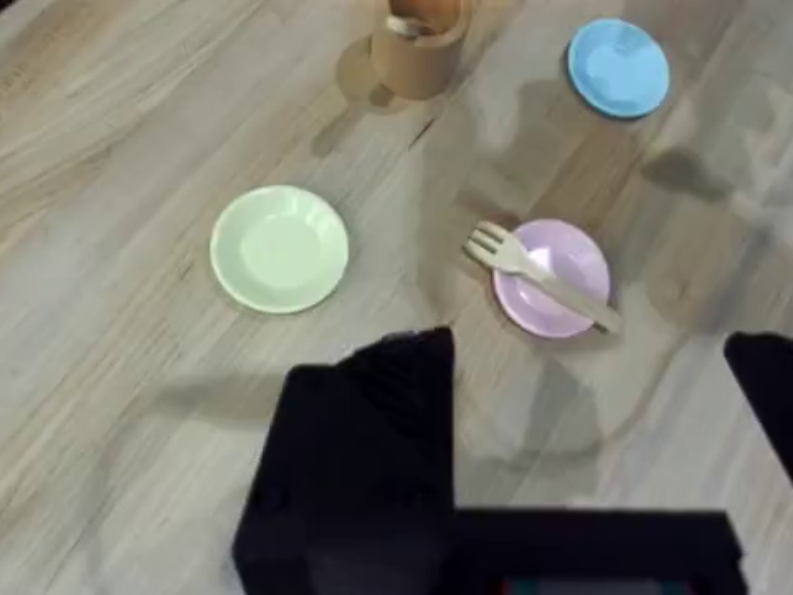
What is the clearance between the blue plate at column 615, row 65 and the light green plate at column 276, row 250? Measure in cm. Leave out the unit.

20

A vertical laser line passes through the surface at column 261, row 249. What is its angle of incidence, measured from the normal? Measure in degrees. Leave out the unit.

2

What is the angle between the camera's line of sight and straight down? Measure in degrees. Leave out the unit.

15

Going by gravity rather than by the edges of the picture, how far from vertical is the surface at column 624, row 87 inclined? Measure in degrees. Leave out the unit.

84

